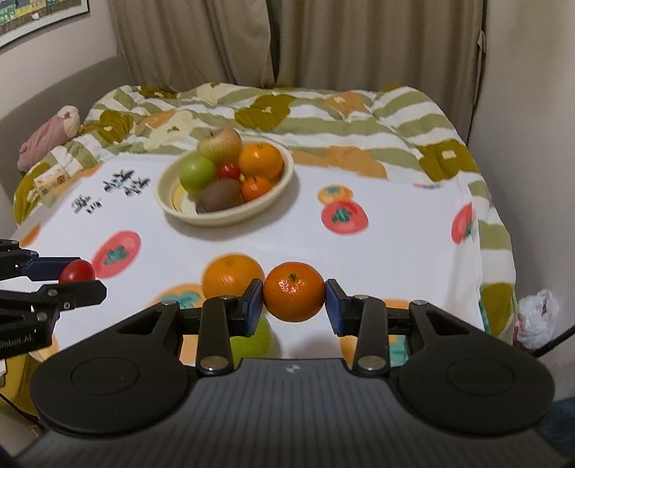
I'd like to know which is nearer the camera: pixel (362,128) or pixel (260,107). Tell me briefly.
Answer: Pixel (362,128) is nearer the lens.
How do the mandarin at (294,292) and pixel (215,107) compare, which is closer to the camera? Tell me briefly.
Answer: The nearer one is the mandarin at (294,292).
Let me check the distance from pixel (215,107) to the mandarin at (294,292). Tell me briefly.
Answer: ~120.5 cm
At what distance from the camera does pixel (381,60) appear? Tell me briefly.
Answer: Approximately 109.6 cm.
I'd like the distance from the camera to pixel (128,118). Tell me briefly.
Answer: The camera is 109.3 cm from pixel (128,118).
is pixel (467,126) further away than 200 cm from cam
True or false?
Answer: false
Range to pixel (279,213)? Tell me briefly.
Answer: 33.8 cm from the camera.
